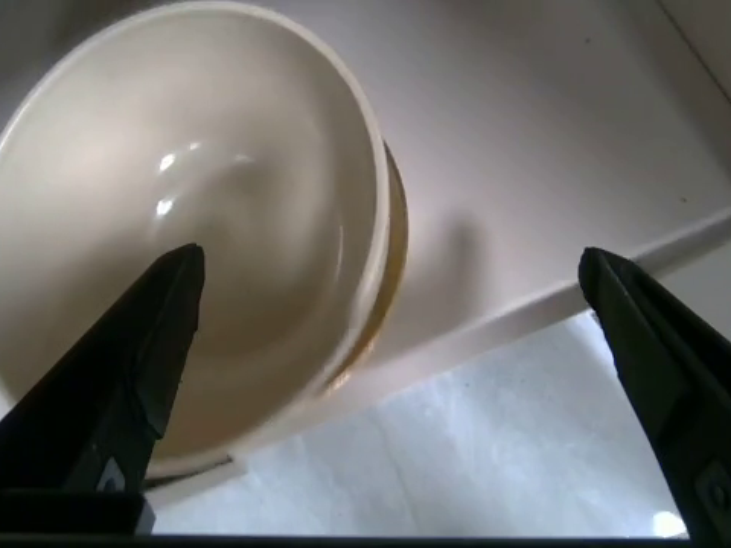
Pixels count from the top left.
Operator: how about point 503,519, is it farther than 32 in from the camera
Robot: No.
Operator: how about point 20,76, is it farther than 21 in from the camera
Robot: No.
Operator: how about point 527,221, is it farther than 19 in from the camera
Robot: No.
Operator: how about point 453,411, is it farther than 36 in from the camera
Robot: No.
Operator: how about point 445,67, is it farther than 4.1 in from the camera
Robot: Yes.
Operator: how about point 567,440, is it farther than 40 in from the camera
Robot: No.
